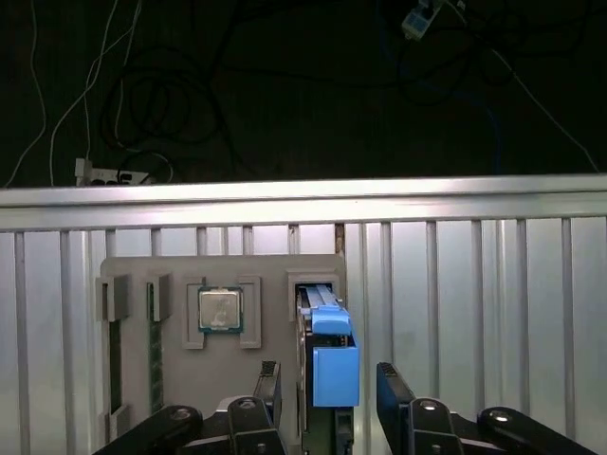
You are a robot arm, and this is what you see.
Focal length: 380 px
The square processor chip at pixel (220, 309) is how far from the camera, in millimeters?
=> 304 millimeters
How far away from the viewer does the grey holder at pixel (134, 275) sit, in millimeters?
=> 313 millimeters
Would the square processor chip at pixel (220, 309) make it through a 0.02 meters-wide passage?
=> no
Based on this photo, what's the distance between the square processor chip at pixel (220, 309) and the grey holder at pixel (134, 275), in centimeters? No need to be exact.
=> 8 centimeters
